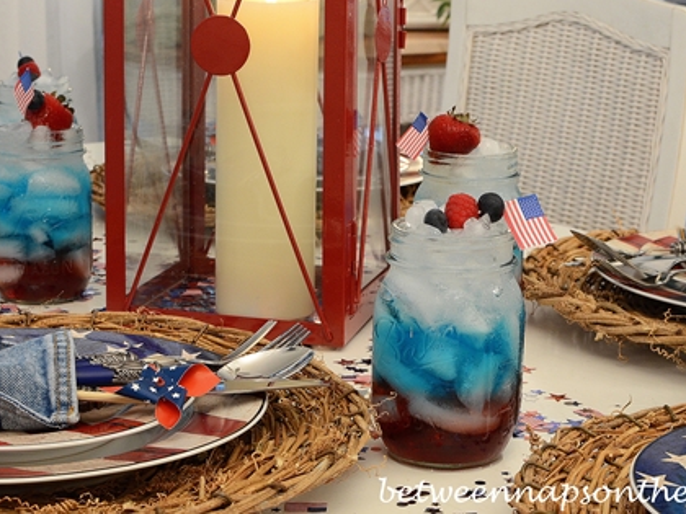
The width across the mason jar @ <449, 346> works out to 8 cm.
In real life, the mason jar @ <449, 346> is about 13 cm long.
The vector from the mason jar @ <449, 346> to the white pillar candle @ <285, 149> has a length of 26 cm.
